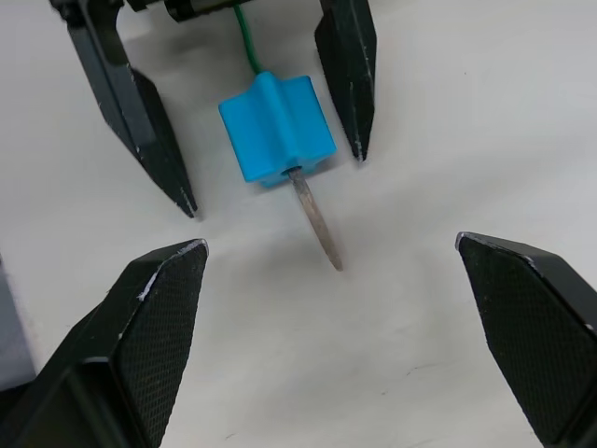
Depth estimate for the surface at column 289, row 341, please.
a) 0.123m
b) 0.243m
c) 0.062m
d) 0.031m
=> a)
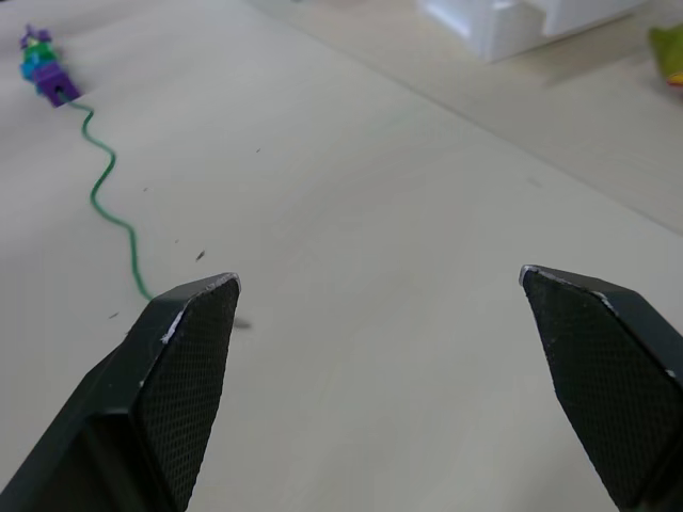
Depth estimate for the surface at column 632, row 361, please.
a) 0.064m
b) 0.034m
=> a)
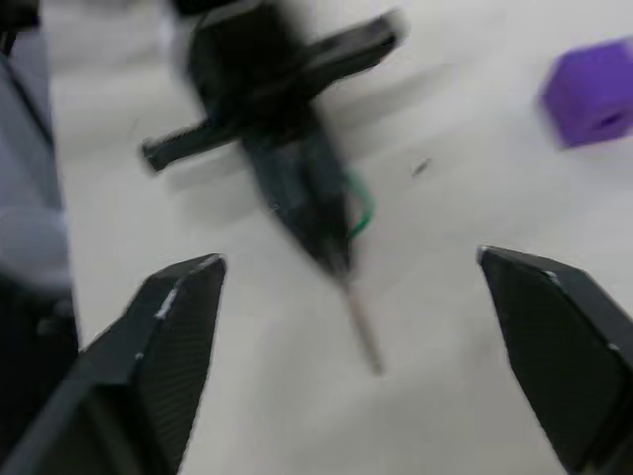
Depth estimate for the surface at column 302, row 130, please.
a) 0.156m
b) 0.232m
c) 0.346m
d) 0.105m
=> a)
